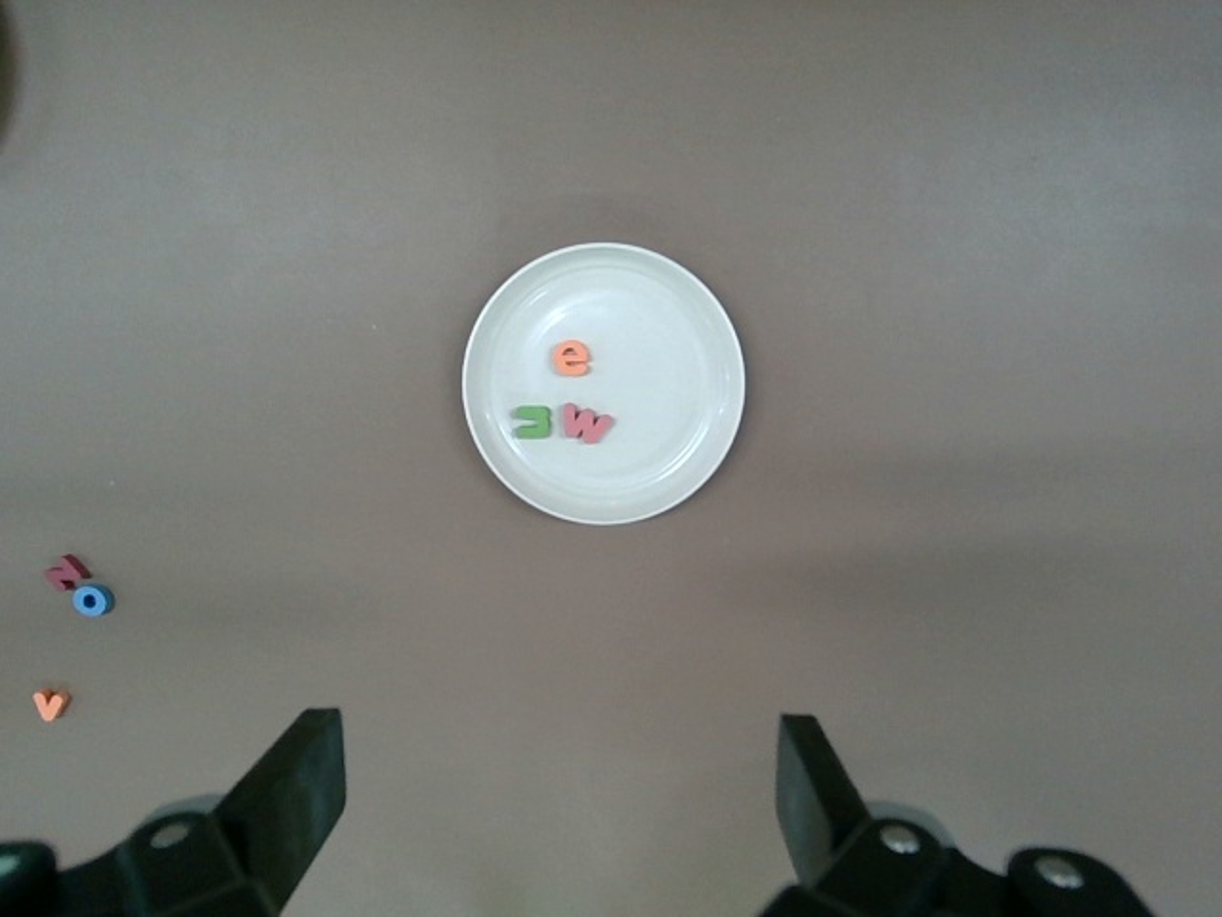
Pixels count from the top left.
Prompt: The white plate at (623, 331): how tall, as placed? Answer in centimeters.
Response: 1.9 centimetres

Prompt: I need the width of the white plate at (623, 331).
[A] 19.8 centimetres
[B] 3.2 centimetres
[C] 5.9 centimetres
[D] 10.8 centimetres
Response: A

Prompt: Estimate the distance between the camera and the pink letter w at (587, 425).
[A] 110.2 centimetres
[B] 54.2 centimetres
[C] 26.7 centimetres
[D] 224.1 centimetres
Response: B

